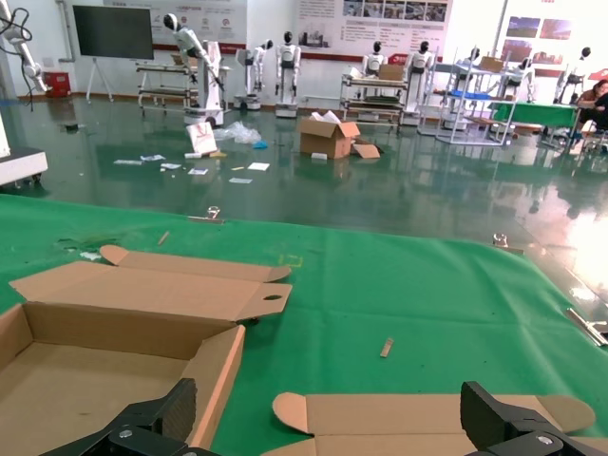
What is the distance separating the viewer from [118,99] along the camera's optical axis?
18.934 feet

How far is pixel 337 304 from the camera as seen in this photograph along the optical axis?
20.82 inches

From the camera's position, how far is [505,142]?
16.608 feet

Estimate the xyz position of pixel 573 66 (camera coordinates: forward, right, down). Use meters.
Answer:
(4.925, 3.579, -2.190)

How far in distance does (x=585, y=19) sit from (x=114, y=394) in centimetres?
663.0

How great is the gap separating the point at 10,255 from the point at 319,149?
3669 millimetres

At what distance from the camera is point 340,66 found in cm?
549.3

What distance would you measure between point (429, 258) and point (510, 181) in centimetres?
360.9

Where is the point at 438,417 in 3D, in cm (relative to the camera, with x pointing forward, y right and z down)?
(36.4, 13.1, 18.5)

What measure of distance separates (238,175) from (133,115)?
2.72m

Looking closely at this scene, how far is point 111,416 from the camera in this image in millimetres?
336

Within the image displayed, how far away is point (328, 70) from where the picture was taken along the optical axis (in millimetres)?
5533

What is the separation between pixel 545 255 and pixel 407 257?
218.7cm

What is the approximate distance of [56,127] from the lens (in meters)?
4.34

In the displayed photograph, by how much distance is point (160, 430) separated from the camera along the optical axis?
0.11 meters

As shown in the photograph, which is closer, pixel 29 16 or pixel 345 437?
pixel 345 437

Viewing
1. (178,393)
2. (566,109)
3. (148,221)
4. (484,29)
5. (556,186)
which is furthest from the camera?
(484,29)

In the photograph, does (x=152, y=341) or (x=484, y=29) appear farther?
(x=484, y=29)

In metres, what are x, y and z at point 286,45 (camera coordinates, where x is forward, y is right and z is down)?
(5.317, -0.282, -2.662)

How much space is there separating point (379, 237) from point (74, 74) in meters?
6.51

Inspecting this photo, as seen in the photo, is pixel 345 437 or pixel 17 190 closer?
pixel 345 437

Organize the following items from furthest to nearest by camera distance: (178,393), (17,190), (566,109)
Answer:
1. (566,109)
2. (17,190)
3. (178,393)

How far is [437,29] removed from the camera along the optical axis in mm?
5164
